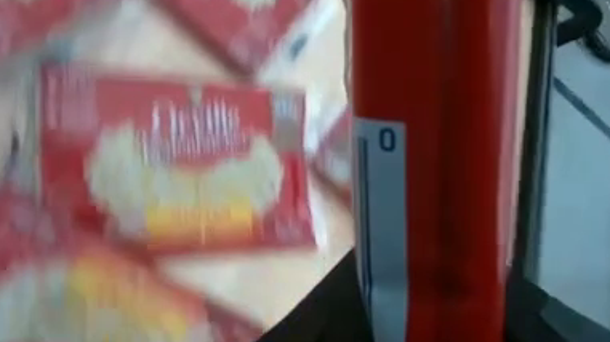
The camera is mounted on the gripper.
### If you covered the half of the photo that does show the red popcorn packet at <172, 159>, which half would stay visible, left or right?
right

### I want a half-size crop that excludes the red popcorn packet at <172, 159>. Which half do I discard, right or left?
left

